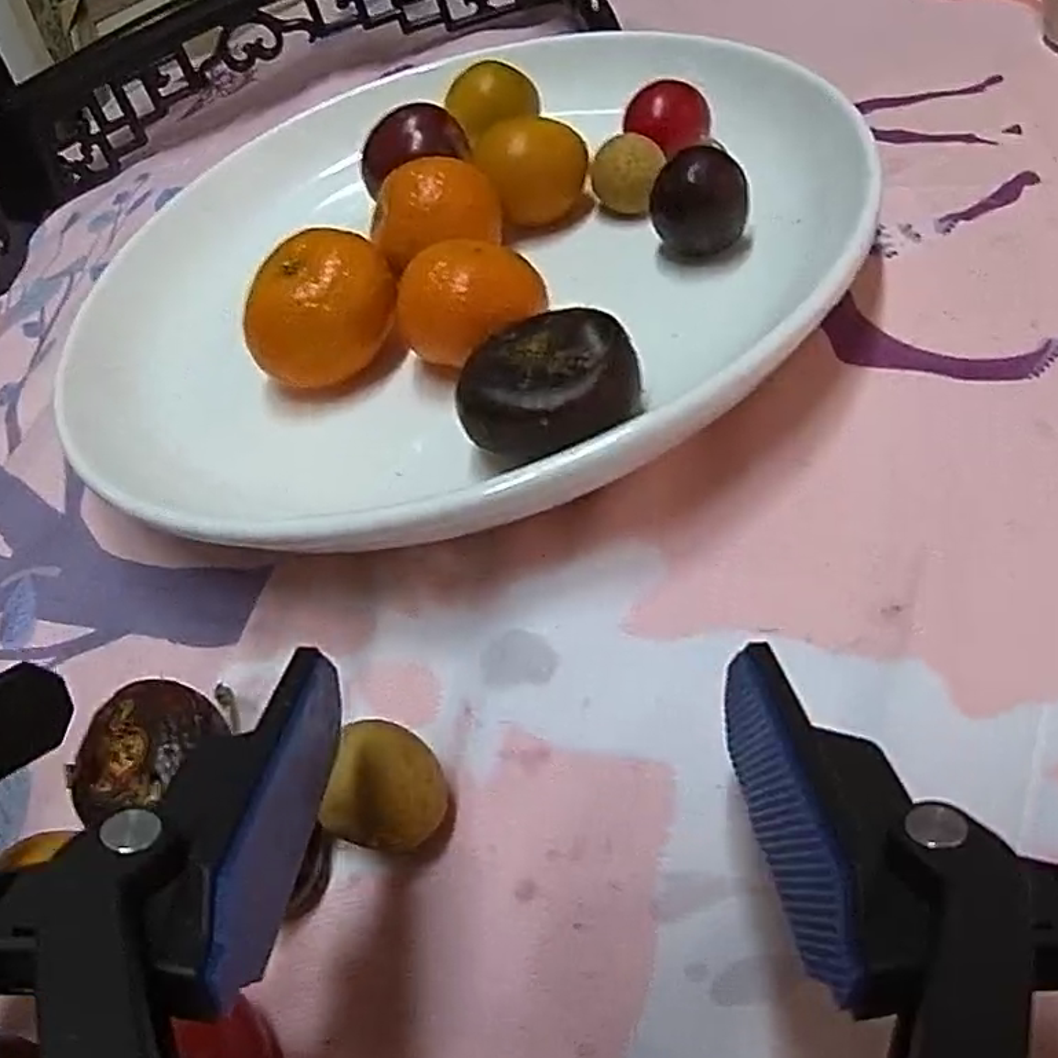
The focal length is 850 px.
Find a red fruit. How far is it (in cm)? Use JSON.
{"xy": [669, 113], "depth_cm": 25.7}
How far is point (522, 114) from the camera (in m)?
0.30
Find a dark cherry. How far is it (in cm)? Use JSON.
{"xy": [699, 200], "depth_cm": 21.6}
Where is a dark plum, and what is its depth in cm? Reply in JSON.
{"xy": [416, 132], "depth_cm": 26.7}
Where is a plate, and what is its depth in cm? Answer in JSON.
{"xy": [172, 424], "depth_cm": 23.9}
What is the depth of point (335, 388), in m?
0.23
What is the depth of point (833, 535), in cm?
16.7
